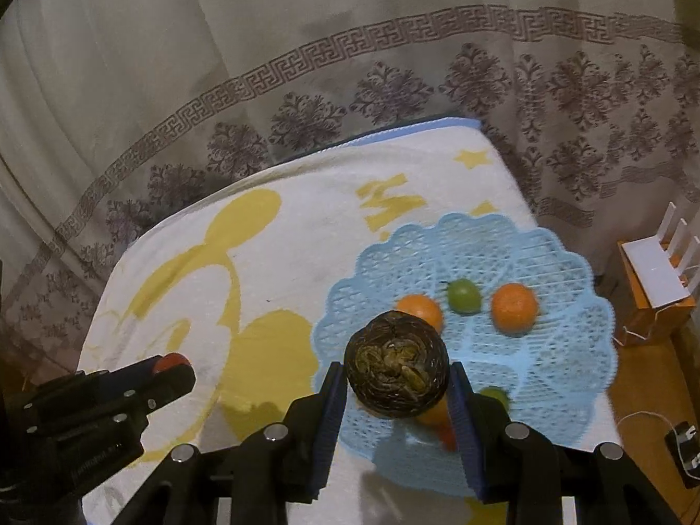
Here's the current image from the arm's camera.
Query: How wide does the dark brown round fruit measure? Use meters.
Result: I'd say 0.037 meters.
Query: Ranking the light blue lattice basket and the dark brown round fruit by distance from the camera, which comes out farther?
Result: Probably the light blue lattice basket.
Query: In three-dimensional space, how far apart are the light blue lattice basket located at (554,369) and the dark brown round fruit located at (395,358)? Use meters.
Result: Around 0.162 meters.
